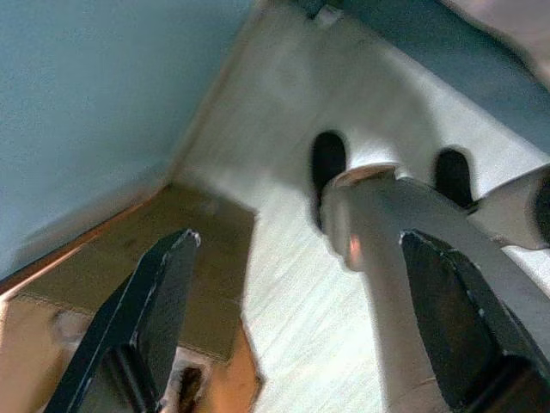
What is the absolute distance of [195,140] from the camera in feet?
2.089

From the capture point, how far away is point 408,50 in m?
0.538

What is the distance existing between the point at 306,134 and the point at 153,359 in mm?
592

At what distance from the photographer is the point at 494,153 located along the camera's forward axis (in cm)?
63.6

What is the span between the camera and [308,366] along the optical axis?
2.462 feet

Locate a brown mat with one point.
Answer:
[216, 262]

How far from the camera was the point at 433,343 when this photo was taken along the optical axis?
0.091 m

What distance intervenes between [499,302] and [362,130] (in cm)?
58.8

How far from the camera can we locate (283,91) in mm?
627

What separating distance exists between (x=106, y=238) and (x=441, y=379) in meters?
0.405

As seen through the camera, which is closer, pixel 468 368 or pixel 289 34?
pixel 468 368

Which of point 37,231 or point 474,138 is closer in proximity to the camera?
point 37,231

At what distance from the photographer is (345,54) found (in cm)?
61.5

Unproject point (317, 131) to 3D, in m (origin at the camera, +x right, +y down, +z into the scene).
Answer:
(0.074, -0.131, 0.639)

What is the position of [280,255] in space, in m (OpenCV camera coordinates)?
(0.007, 0.104, 0.690)

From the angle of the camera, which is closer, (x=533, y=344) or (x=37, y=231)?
(x=533, y=344)

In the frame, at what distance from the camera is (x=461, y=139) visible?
631 mm

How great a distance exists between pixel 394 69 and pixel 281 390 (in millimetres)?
685
